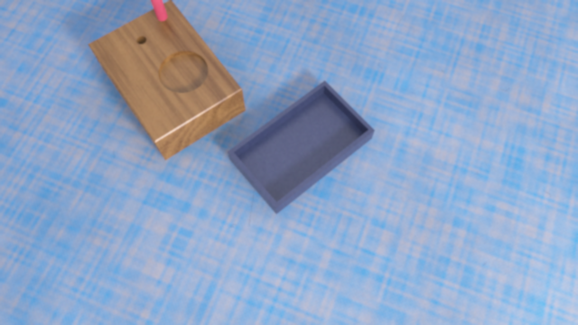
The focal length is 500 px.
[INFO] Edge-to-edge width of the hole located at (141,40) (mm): 5
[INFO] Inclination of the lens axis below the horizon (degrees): 67
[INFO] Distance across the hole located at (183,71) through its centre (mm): 26
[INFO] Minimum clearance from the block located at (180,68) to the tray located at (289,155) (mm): 18
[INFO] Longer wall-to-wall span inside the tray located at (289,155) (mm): 63
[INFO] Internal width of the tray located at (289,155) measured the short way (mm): 35
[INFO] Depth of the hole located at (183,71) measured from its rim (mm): 4
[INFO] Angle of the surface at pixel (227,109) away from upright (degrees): 0
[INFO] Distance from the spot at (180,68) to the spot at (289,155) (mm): 75
